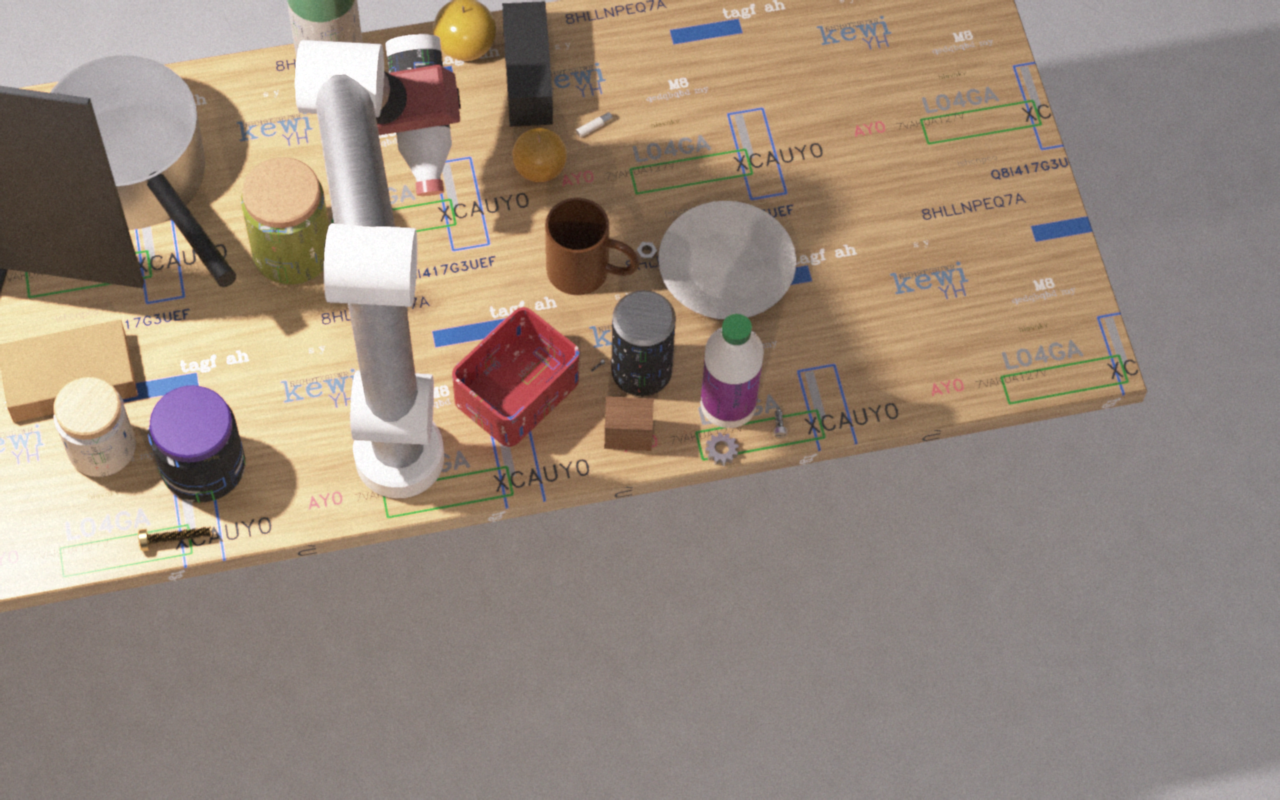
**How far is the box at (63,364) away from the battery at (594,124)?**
65 centimetres

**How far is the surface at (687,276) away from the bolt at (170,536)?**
63 centimetres

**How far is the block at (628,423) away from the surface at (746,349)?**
16 centimetres

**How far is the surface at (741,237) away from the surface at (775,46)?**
26 centimetres

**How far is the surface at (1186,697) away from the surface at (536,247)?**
109 centimetres

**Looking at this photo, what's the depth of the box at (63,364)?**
277 centimetres

